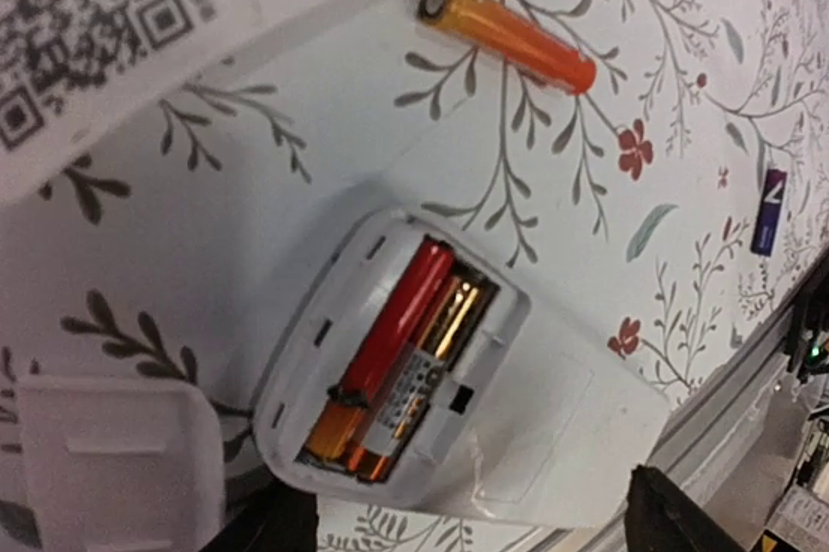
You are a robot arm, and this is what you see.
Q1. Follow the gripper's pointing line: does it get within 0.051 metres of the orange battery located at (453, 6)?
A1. no

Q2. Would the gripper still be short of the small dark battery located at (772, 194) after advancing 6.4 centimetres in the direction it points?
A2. yes

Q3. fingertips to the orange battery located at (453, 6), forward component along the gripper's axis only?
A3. 0.029 metres

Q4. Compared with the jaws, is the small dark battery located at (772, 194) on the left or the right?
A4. right

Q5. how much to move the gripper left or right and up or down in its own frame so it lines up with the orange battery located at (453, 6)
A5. left: 0.004 metres, up: 0.087 metres

